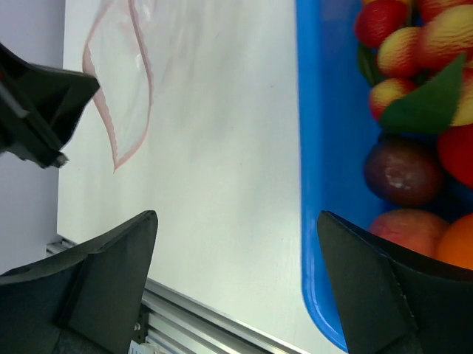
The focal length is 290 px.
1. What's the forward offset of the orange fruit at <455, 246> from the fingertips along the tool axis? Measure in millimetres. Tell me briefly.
It's 8 mm.
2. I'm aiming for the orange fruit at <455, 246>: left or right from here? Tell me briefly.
It's right for the orange fruit at <455, 246>.
